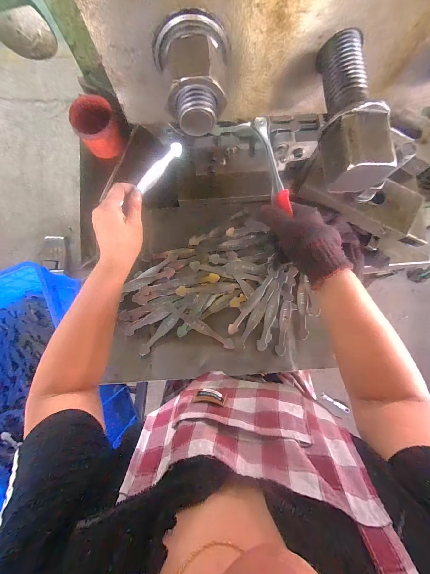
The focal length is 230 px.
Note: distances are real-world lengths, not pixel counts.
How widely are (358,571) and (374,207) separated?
44.9cm

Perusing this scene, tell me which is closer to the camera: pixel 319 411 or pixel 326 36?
pixel 326 36

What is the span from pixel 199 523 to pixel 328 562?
0.318ft

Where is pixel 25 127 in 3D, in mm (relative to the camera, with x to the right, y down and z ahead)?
(-1107, -934, 1367)

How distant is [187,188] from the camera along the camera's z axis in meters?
0.446

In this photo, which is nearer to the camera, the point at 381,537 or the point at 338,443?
the point at 381,537

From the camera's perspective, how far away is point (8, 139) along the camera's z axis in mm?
1371

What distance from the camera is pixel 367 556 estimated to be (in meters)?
0.161

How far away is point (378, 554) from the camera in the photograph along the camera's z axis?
0.528 feet

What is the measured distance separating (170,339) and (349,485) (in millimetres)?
311

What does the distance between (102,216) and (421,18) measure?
0.331 metres

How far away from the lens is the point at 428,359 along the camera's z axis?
4.554ft

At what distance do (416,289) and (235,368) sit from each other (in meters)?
1.424

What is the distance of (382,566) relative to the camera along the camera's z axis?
156 mm

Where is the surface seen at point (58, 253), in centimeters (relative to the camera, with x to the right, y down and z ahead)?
(-83.1, -17.9, 123.8)

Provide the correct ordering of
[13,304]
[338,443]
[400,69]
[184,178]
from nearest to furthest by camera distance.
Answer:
[400,69]
[338,443]
[184,178]
[13,304]

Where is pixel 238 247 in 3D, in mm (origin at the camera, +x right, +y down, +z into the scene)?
(45, -76, 449)

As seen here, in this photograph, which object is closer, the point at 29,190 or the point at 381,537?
the point at 381,537

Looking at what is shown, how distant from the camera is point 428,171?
33.87 inches

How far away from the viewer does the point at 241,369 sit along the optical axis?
415 millimetres

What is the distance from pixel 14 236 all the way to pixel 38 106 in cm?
76.0

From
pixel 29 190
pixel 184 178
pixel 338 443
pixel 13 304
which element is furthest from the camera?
pixel 29 190

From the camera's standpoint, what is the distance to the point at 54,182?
1347mm
